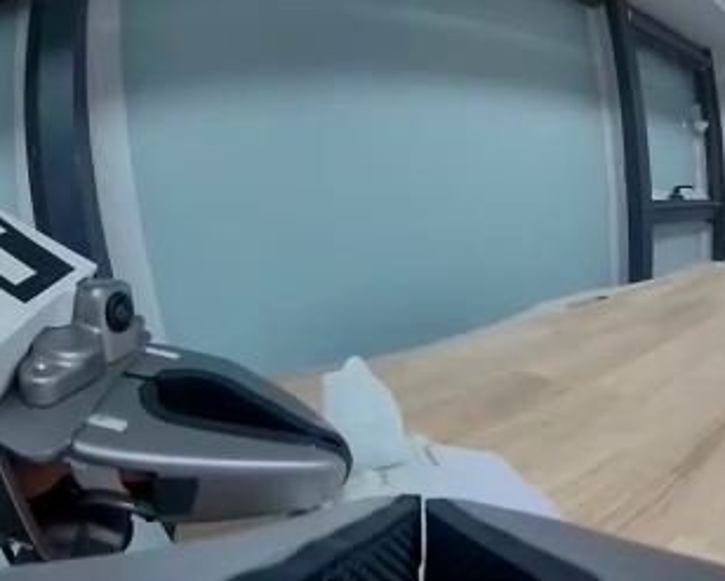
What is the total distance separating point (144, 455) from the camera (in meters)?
0.106

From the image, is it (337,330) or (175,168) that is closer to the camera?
(175,168)

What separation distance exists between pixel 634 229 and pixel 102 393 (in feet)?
5.029

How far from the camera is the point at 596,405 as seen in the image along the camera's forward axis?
0.933 ft

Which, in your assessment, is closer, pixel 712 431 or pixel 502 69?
pixel 712 431

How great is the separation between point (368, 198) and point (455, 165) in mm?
274

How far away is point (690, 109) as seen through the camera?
1.312 meters

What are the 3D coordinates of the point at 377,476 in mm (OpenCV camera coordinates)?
(6, 94, 168)

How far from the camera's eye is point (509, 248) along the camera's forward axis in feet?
3.427

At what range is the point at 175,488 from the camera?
0.107 m

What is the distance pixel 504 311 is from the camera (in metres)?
1.070

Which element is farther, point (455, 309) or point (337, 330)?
point (455, 309)

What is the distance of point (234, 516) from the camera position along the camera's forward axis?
117 mm

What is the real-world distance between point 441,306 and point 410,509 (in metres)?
0.932

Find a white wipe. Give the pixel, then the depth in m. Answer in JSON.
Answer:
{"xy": [358, 401], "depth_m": 0.183}

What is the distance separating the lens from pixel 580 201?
43.74 inches

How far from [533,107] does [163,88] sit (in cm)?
103.0

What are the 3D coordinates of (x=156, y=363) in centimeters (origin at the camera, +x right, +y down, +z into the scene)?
(-9.9, 3.3, 16.0)
